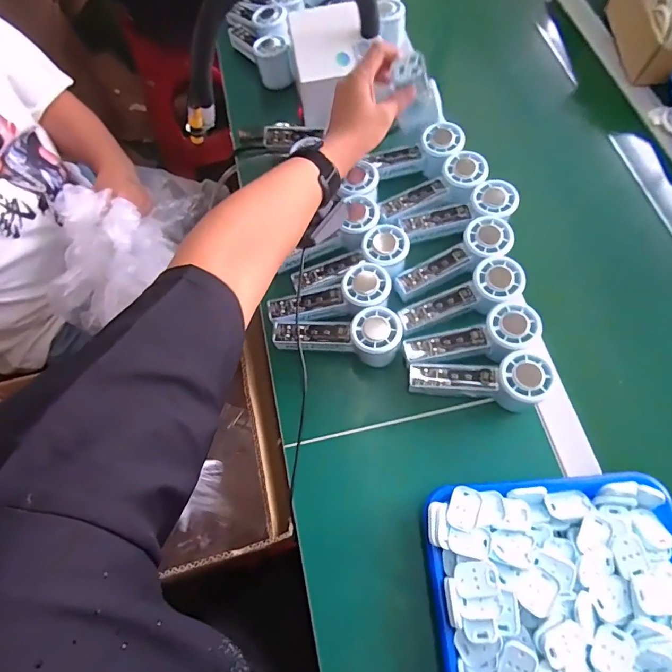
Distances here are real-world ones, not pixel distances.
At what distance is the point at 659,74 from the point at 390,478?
72.4 centimetres

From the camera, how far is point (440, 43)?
1.39m

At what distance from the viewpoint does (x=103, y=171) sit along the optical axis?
0.65 meters

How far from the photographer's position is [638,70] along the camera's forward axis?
658mm

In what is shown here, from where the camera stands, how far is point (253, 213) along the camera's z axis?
370 millimetres

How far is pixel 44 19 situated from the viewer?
1227 mm

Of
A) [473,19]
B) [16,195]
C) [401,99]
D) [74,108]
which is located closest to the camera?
[401,99]

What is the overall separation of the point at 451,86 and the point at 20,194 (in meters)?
1.39

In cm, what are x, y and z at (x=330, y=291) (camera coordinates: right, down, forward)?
(-0.6, -5.4, 51.8)

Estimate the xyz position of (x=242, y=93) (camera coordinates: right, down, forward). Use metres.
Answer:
(-0.160, -0.414, 0.718)

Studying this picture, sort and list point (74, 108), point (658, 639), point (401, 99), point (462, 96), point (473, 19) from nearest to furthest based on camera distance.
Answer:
point (658, 639) < point (401, 99) < point (74, 108) < point (473, 19) < point (462, 96)

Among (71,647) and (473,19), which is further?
(473,19)

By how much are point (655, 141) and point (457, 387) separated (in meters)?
0.53

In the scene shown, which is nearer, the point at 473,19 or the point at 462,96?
the point at 473,19

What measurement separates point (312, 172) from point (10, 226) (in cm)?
44.3

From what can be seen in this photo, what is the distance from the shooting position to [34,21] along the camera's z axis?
121.1 cm

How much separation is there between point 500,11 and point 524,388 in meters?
1.37

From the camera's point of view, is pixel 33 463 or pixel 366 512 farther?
pixel 366 512

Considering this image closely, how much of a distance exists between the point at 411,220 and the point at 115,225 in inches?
15.81

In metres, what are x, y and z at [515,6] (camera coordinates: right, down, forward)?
(0.536, -0.983, 1.258)

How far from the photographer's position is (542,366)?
17.82 inches

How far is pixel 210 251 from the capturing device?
1.082ft

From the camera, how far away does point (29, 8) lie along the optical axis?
1.20m
